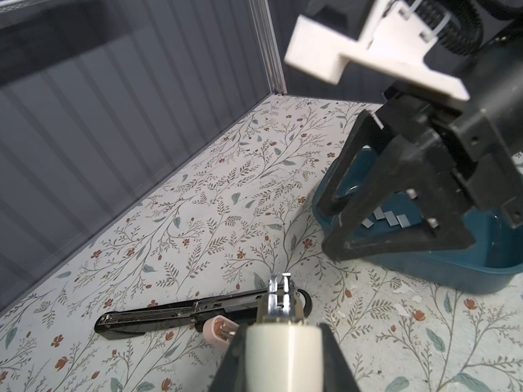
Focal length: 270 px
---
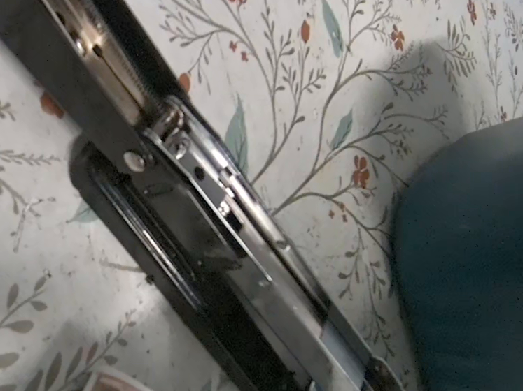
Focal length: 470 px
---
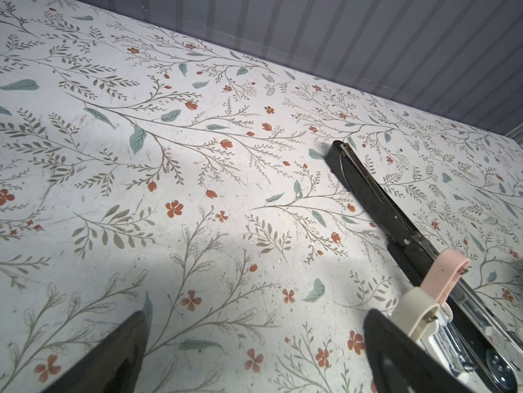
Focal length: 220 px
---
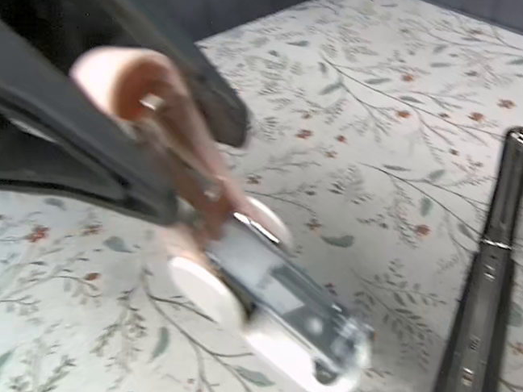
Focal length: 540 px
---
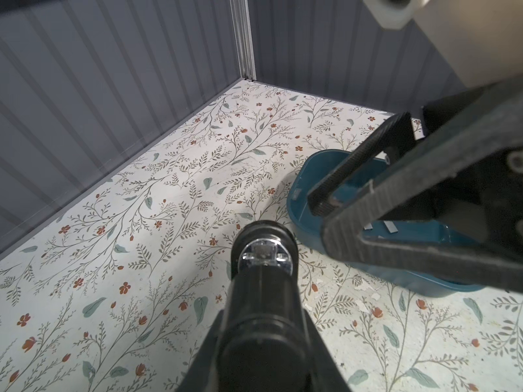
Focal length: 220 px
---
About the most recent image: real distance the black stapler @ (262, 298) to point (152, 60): 61 cm
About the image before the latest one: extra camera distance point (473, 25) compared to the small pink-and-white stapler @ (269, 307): 52 cm
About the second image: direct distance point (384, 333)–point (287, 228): 9 cm
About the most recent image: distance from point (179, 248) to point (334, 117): 45 cm
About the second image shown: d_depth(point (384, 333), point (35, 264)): 14 cm
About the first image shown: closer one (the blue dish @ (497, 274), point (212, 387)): Point (212, 387)
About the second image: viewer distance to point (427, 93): 33 cm
